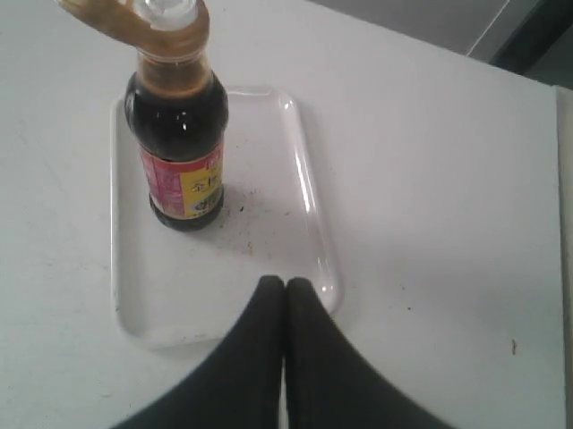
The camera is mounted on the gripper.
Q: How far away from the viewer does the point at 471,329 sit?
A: 42 cm
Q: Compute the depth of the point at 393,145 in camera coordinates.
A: 50 cm
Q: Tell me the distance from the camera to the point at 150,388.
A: 35 cm
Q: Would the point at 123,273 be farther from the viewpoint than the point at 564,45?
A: no
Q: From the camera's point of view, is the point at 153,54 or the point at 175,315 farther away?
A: the point at 175,315
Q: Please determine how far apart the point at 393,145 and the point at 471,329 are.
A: 21 cm
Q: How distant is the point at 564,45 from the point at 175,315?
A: 97 cm
